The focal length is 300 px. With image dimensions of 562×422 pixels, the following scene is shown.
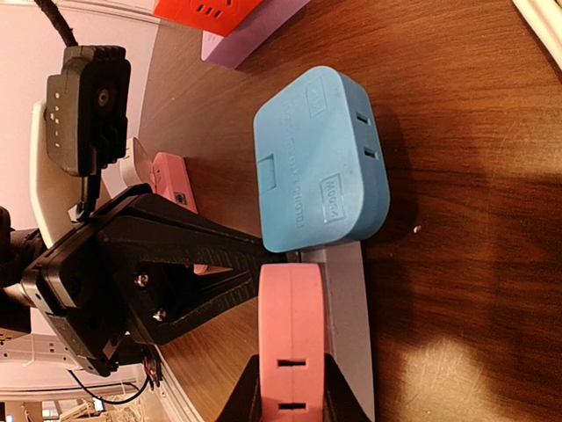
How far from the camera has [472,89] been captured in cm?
9.3

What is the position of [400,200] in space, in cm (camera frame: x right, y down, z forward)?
(4.9, -0.4, 12.1)

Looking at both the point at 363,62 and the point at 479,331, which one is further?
the point at 363,62

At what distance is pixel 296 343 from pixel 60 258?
0.306 ft

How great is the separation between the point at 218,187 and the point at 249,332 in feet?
0.411

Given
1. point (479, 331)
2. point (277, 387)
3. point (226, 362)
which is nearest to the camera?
point (277, 387)

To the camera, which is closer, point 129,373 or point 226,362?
point 226,362

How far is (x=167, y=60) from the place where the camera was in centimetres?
46.7

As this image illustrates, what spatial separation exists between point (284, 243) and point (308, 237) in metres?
0.013

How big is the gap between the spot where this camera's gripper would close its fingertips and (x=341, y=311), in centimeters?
3.3

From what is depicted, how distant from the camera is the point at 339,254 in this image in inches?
4.68

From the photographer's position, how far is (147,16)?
1.995 feet

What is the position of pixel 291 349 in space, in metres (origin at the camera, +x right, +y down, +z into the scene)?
(0.001, 0.035, 0.069)

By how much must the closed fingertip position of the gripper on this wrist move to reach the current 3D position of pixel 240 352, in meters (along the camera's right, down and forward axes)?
(-0.039, 0.063, 0.131)

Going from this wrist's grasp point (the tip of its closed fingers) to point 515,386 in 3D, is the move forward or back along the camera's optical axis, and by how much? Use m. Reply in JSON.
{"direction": "back", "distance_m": 0.019}

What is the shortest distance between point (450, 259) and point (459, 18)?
10.1cm

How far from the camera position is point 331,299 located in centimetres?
11.1

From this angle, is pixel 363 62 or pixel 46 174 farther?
pixel 363 62

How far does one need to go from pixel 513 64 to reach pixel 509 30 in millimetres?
15

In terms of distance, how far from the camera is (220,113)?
0.860 feet

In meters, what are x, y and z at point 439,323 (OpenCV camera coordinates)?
(0.062, 0.046, 0.103)

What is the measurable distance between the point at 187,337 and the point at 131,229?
0.856 ft

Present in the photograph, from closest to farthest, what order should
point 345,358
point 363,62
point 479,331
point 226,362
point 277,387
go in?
1. point 277,387
2. point 479,331
3. point 345,358
4. point 363,62
5. point 226,362

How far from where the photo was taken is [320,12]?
161 millimetres

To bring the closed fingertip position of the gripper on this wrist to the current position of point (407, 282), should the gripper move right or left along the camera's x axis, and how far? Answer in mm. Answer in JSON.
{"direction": "right", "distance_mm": 50}

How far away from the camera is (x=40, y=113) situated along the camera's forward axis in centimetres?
8.8

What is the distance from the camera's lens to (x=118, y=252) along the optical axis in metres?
0.108
